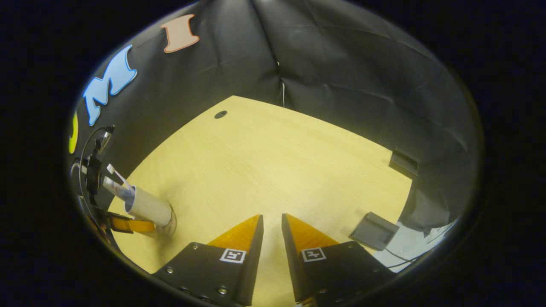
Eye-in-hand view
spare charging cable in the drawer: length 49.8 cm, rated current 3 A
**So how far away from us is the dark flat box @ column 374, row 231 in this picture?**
0.145 metres.

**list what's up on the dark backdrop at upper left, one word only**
letters

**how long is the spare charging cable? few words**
49.8 cm

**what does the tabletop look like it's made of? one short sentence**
It looks like pale wood or a wood-look laminate.

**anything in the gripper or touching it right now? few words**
nothing, jaws are empty

